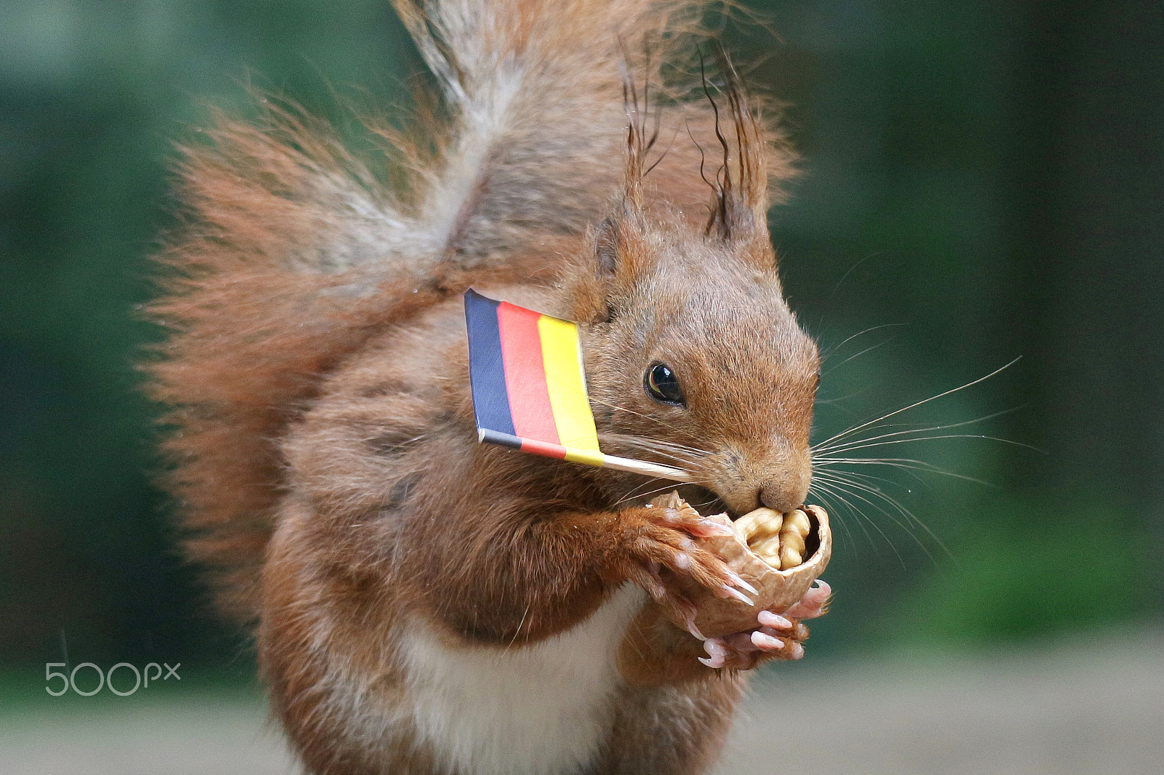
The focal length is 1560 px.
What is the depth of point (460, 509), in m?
0.390
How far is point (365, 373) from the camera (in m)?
0.438
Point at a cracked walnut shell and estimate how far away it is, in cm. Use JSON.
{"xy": [759, 562], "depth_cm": 33.4}
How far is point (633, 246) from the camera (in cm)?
37.8
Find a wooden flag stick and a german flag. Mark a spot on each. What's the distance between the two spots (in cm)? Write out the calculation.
Wooden flag stick: at (645, 468), depth ≈ 34.1 cm
German flag: at (535, 387), depth ≈ 34.2 cm
Difference across the image ≈ 3.0 cm
Depth difference = 34.2 - 34.1 = 0.1 cm
Straight-line distance = √(difference across the image² + depth difference²) = √(3.0² + 0.1²) = 3.0 cm
